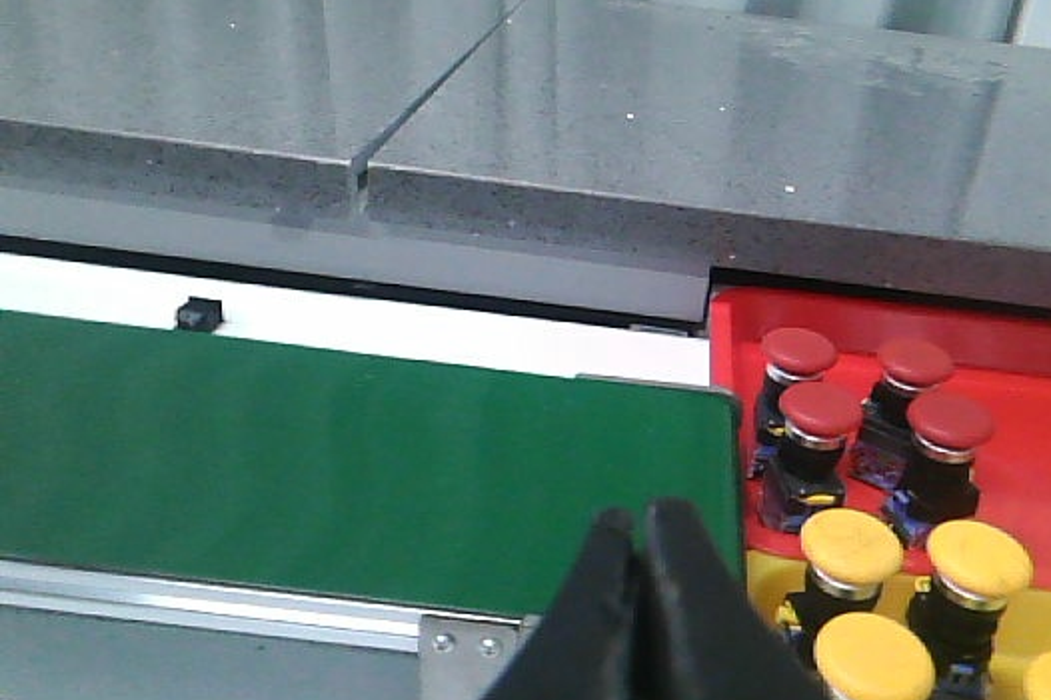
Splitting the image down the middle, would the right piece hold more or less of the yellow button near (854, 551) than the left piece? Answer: more
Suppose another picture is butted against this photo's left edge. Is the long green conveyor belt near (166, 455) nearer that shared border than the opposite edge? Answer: yes
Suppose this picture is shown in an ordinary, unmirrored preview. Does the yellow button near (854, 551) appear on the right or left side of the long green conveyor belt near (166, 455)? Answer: right
